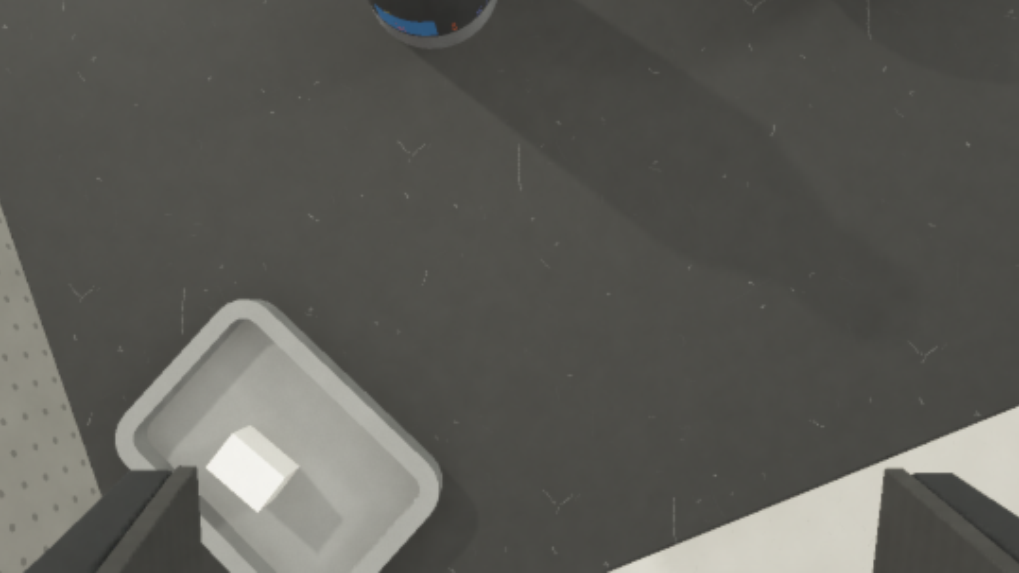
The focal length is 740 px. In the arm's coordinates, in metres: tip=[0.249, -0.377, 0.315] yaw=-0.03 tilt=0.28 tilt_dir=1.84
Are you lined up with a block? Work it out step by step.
Block: at (252, 468)
Where the gripper would land: (524, 361)
Gap right in the image: about -0.110 m
Gap up in the image: about -0.042 m
Image right, in the arm's axes = (cos(yaw), sin(yaw)) = (cos(-0.03), sin(-0.03)) = (1.000, -0.030)
Image up, in the arm's axes = (-sin(yaw), cos(yaw)) = (0.030, 1.000)
Move = gap right * image right + gap up * image up = -0.110 * (1.000, -0.030) + (-0.042) * (0.030, 1.000) = (-0.111, -0.039) m
New position = tip + move = (0.249, -0.377) + (-0.111, -0.039) = (0.138, -0.416) m
Distance to move = sqrt((-0.111)^2 + (-0.039)^2) = 0.118 m
Lined up (within 0.02 m)? 0.118 >= 0.02, so no
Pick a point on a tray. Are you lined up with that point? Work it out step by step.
Tray: at (305, 416)
Where the gripper would land: (524, 361)
Gap right in the image: about -0.094 m
Gap up in the image: about -0.025 m
Image right, in the arm's axes = (cos(yaw), sin(yaw)) = (cos(-0.03), sin(-0.03)) = (1.000, -0.030)
Image up, in the arm's axes = (-sin(yaw), cos(yaw)) = (0.030, 1.000)
Move = gap right * image right + gap up * image up = -0.094 * (1.000, -0.030) + (-0.025) * (0.030, 1.000) = (-0.095, -0.022) m
New position = tip + move = (0.249, -0.377) + (-0.095, -0.022) = (0.154, -0.399) m
Distance to move = sqrt((-0.095)^2 + (-0.022)^2) = 0.098 m
Lined up (within 0.02 m)? 0.098 >= 0.02, so no
